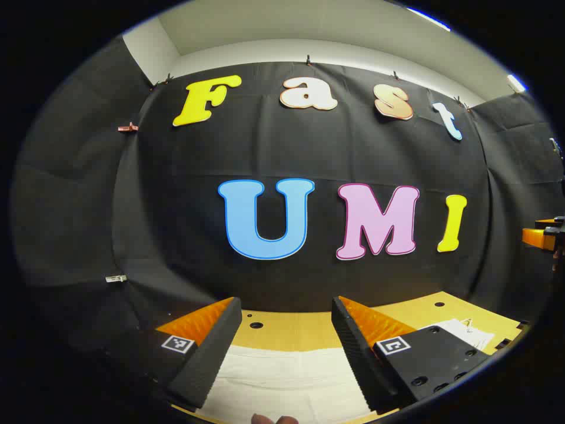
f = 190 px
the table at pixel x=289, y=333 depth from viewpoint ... 57 cm
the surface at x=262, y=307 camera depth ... 68 cm
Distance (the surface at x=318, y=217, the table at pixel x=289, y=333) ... 50 cm
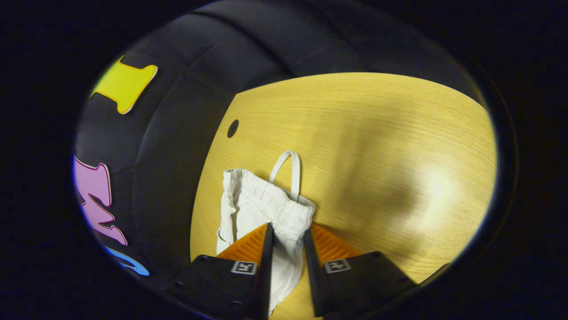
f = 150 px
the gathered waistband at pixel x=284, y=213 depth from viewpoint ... 12 cm
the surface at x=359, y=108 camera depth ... 14 cm
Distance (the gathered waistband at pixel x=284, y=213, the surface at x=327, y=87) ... 20 cm
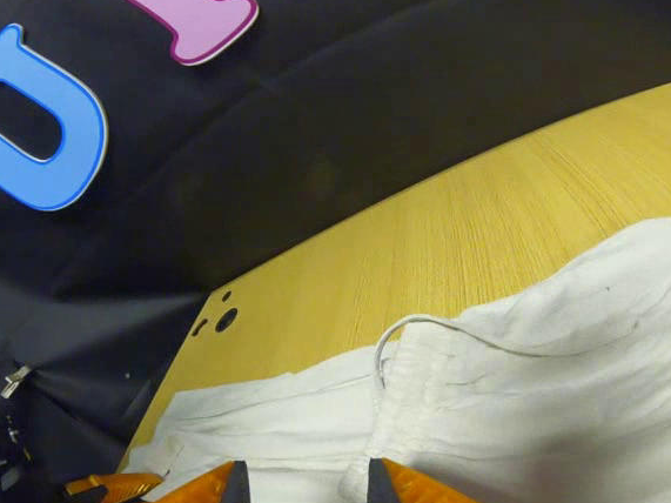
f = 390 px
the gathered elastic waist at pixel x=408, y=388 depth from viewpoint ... 25 cm
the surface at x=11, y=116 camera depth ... 35 cm
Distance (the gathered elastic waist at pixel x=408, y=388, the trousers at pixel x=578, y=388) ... 12 cm
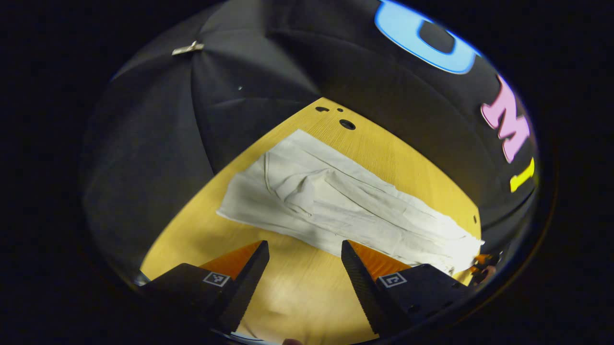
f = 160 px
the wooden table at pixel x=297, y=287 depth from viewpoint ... 15 cm
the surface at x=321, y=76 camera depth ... 42 cm
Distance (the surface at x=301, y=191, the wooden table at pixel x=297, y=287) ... 16 cm
